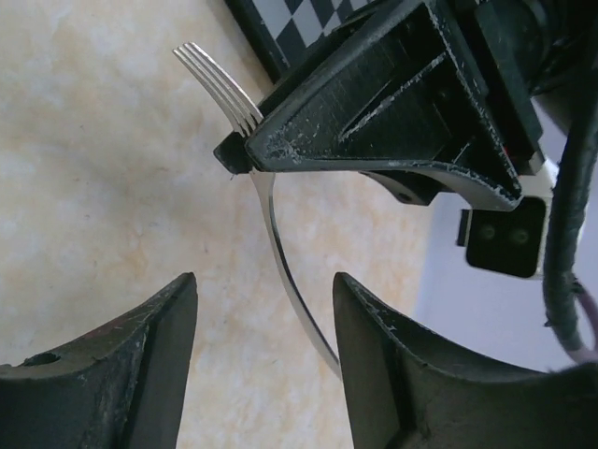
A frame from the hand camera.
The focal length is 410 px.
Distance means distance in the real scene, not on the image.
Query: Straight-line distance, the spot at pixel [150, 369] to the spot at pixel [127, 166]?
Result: 0.197 m
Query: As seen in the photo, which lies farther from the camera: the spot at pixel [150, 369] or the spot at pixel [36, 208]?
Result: the spot at pixel [36, 208]
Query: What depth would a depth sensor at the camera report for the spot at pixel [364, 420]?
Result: 0.100 m
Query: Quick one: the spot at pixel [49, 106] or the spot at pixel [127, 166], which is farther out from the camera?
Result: the spot at pixel [127, 166]
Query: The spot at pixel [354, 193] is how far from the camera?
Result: 0.502 m
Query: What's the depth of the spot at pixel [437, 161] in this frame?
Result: 0.168 m
